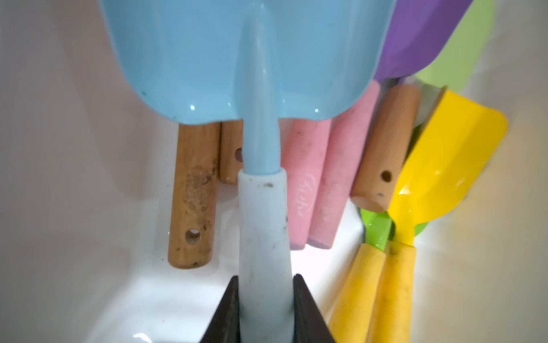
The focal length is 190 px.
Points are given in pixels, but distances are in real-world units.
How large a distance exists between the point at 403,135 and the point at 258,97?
0.10 metres

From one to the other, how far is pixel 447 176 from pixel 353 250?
0.275ft

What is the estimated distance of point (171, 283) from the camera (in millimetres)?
123

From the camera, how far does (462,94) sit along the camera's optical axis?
0.15 meters

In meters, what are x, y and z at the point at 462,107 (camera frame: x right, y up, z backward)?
(0.124, 0.041, -0.123)

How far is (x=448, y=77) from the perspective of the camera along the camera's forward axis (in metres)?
0.13

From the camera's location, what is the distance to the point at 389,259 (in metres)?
0.14

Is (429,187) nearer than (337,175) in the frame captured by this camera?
No

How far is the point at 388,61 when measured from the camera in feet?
0.40

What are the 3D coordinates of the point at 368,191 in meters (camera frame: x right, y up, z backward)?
(0.056, -0.009, -0.108)

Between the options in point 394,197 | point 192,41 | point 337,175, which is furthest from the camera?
point 394,197

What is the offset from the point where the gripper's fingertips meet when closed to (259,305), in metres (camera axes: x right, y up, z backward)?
(-0.003, 0.010, 0.032)

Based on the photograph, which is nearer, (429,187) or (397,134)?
(397,134)

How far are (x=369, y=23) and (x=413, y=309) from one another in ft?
0.64

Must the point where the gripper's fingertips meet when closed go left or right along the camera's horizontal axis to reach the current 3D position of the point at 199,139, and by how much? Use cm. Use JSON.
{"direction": "left", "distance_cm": 3.4}

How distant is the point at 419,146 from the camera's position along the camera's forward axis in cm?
12.3

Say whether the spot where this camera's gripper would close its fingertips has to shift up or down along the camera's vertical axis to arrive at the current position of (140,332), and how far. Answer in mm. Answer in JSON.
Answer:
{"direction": "down", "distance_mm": 42}

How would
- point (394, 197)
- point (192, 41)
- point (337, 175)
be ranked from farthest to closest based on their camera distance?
point (394, 197) → point (337, 175) → point (192, 41)

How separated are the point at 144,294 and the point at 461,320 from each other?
0.694ft

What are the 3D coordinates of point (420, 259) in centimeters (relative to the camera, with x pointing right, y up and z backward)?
(12.5, -6.5, -15.8)

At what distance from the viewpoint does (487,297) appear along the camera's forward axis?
0.12 meters

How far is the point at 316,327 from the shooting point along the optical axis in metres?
0.06

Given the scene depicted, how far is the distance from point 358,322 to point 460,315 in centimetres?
7.6

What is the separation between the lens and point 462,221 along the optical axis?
0.462 feet

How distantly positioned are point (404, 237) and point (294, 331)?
0.11 m

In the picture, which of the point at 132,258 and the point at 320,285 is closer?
the point at 132,258

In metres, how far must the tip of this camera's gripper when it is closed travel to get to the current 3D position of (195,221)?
0.05
